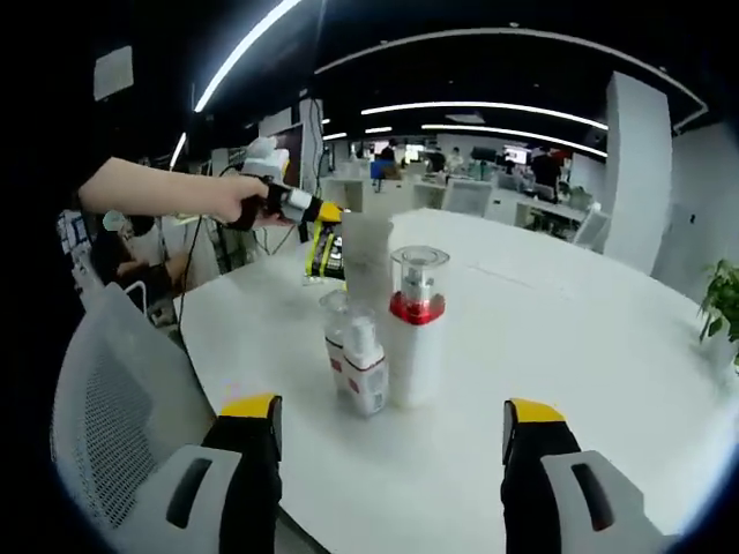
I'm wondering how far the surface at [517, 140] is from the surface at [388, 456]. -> Approximately 554.5cm
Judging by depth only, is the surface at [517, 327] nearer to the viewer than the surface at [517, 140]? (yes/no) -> Yes
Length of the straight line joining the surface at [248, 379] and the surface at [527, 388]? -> Approximately 35.9cm
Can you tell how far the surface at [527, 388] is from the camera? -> Approximately 25.3cm
